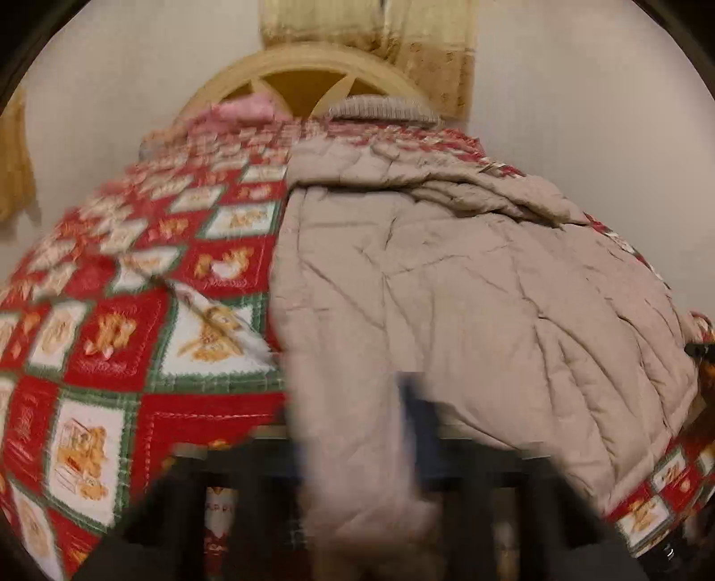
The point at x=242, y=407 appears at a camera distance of 140mm.
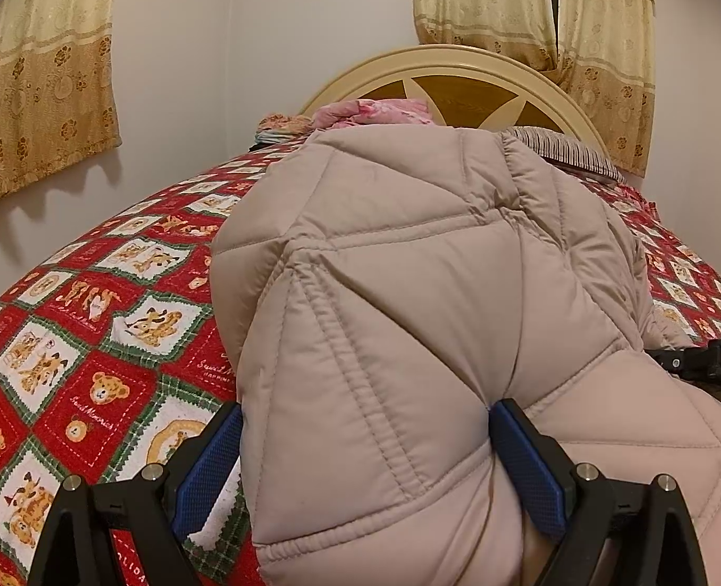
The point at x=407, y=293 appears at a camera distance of 104mm.
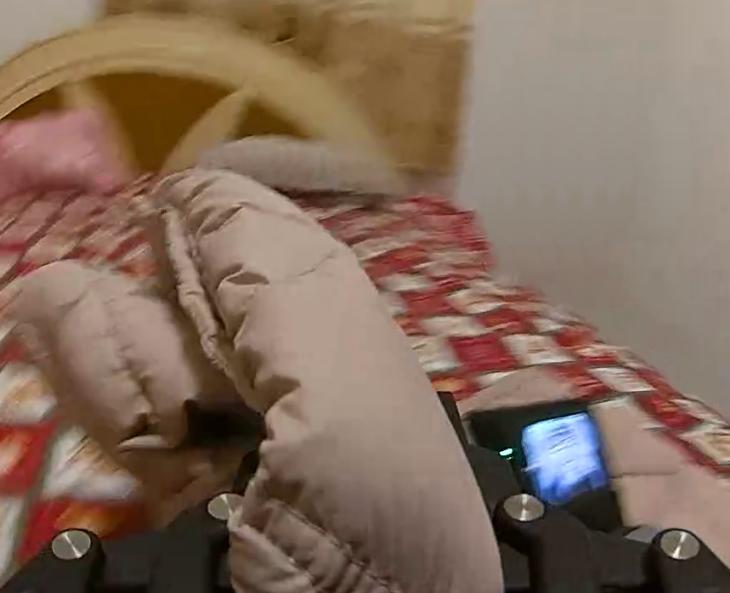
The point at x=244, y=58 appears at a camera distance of 1648mm.
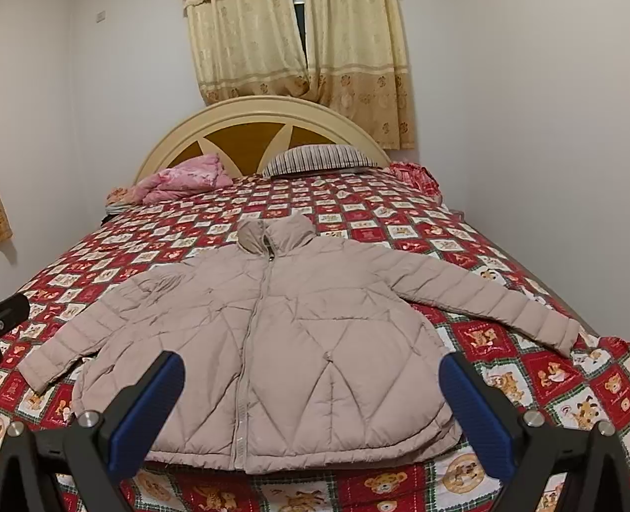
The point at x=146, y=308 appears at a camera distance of 517mm.
